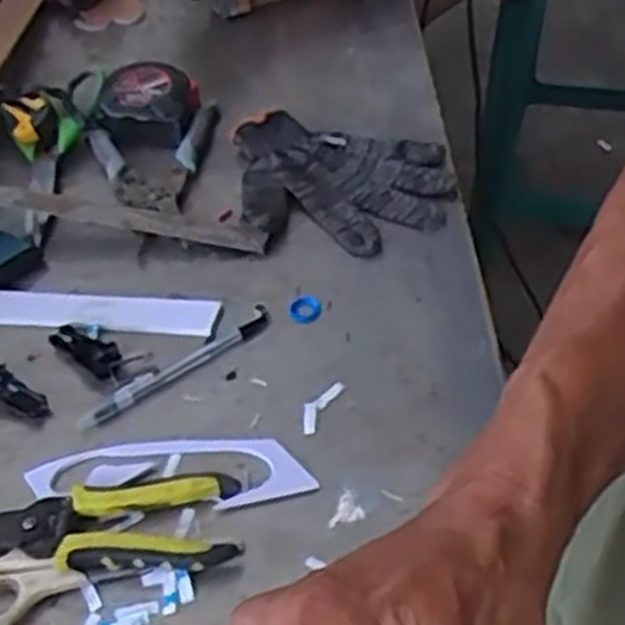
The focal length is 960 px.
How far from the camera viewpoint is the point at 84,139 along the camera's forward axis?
2.881ft

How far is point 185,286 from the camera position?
0.735 meters

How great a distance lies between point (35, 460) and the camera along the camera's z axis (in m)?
0.624

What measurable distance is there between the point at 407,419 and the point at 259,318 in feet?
0.451

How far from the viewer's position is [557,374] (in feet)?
1.077

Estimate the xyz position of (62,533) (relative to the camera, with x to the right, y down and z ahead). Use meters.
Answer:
(-0.147, 0.129, 0.568)

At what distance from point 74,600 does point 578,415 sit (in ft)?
1.156

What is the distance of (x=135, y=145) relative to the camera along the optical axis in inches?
33.32

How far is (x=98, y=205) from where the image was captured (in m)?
0.784

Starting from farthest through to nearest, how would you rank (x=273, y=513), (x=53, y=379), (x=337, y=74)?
(x=337, y=74)
(x=53, y=379)
(x=273, y=513)

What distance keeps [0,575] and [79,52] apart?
0.604m

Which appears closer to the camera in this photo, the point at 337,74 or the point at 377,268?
the point at 377,268

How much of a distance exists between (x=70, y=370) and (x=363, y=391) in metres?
0.206

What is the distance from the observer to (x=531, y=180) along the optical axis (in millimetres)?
1925

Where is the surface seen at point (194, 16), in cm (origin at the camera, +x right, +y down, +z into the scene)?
(-12.9, -32.3, 104.8)

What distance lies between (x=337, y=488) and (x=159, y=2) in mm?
666

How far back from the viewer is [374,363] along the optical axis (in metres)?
0.661

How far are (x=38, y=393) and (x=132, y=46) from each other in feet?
1.502

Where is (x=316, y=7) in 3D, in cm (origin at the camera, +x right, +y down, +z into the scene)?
(0.3, -32.9, 103.7)

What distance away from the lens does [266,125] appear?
83.6cm

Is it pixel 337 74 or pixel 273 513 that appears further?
pixel 337 74

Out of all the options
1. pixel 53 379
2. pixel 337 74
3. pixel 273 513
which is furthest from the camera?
pixel 337 74
